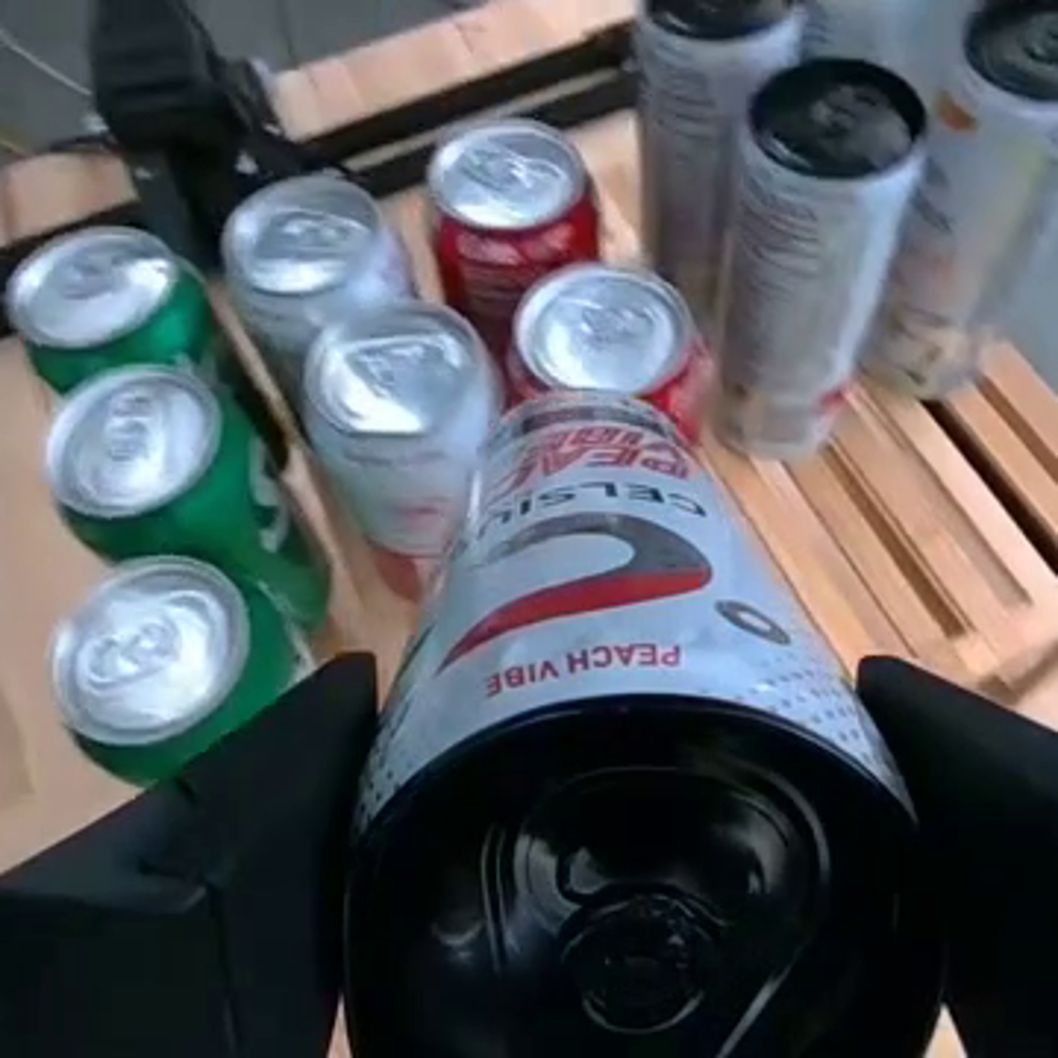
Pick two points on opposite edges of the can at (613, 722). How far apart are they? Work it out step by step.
Real span ≈ 4.6 cm
Opposite edges: (380, 722), (874, 722)
Span in the image = 874 - 380 = 494 px
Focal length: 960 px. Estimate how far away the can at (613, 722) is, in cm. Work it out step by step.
Depth = focal length · real span / span in the image = 960 · 4.6 / 494 = 8.9 cm
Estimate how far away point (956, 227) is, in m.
0.337
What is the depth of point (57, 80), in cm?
221.4
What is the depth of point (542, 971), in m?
0.082
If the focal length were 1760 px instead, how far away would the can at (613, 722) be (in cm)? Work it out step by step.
Depth = focal length · real span / span in the image = 1760 · 4.6 / 494 = 16.4 cm
